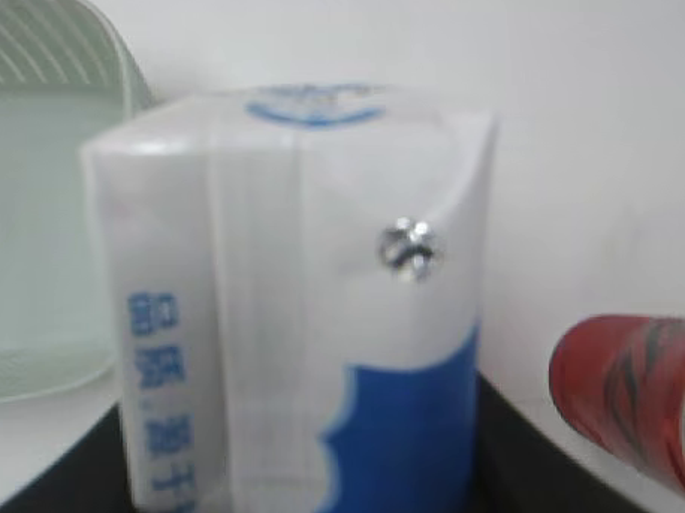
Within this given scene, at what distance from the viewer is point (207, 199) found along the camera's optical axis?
66mm

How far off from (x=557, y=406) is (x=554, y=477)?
0.26m

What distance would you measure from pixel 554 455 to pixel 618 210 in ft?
0.87

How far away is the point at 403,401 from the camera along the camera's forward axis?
2.71 inches

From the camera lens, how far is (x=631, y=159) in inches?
12.95

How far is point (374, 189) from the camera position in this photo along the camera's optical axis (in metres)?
0.06

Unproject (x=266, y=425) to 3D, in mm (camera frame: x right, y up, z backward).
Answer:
(-7, -16, -71)

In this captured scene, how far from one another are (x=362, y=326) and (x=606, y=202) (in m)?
0.29

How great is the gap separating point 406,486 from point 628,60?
12.00 inches

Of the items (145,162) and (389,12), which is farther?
(389,12)

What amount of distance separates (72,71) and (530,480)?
311mm

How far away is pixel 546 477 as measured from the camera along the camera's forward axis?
81 mm

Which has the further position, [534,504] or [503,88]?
[503,88]

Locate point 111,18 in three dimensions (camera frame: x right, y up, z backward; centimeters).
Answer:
(-10.8, 11.1, -33.9)

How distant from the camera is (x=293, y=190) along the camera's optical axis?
0.07 metres

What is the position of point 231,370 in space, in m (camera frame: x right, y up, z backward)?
(-0.011, -0.011, -0.071)

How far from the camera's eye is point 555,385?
0.32m

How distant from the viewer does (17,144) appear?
33.8 centimetres

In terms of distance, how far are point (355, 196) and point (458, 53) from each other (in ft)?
0.94

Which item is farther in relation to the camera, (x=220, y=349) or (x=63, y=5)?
(x=63, y=5)

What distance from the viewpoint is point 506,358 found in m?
0.33
